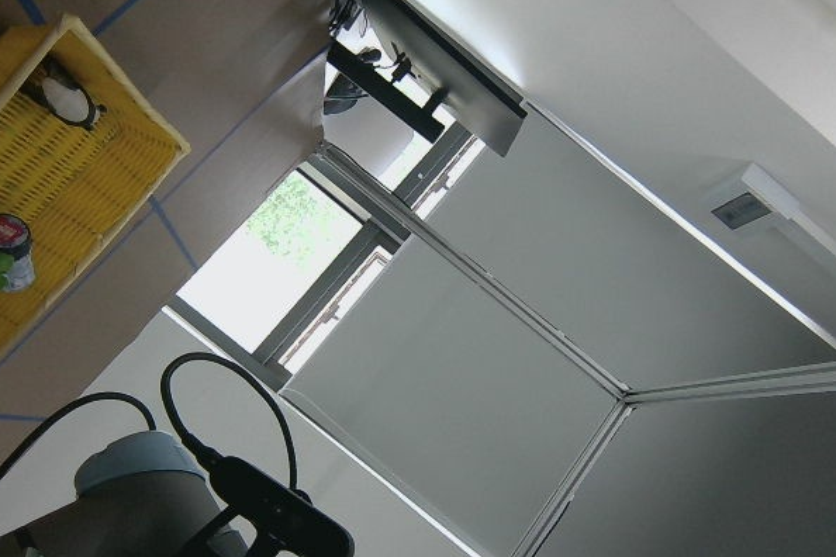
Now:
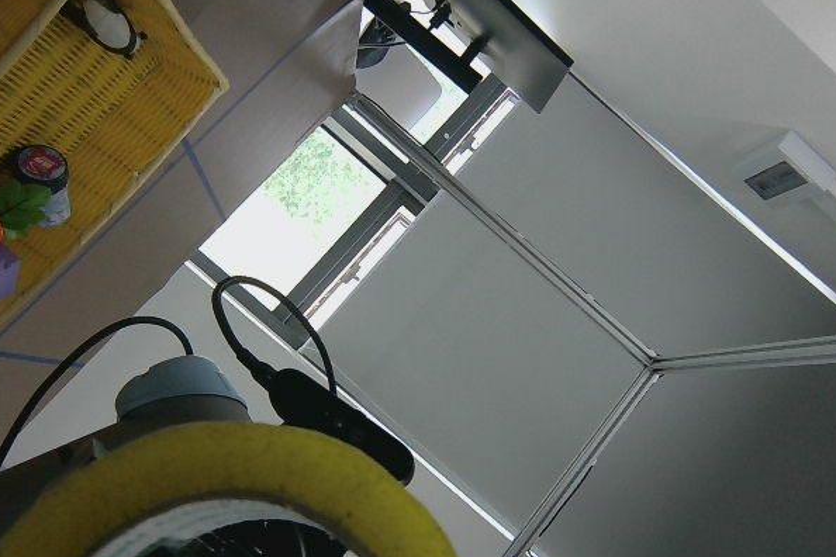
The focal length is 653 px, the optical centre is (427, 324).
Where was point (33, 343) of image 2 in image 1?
[2, 402]
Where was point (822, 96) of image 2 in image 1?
[780, 129]
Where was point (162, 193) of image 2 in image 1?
[131, 249]
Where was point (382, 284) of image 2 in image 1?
[360, 323]
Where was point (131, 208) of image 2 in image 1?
[99, 266]
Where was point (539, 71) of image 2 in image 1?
[497, 122]
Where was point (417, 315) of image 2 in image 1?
[396, 353]
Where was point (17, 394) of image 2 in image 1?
out of view
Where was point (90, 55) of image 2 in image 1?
[51, 127]
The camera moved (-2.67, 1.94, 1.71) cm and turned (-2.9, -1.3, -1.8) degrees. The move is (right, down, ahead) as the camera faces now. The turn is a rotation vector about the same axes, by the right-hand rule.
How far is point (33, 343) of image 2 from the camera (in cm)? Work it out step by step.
Match in image 1: (2, 402)
Lens distortion: small
Without the rotation = (2, 402) rotated by (2.9, 1.3, 1.8) degrees = (23, 355)
Parallax in y = 355 - 343 = 12 px
Pixels from centre = 355 - 324 = 31 px
Depth = (focal length * move down - pixels from centre * move ahead) / parallax = (653 * 1.94 - 31 * 1.71) / 12 = (1266.82 - 53.01) / 12 = 1213.81 / 12 = 101.2 cm
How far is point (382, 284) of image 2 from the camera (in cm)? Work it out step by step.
Match in image 1: (360, 323)
Lens distortion: small
Without the rotation = (360, 323) rotated by (2.9, 1.3, 1.8) degrees = (375, 288)
Parallax in x = 375 - 382 = -7 px, too small to triangulate
Estimated depth ≈ 278.4 cm
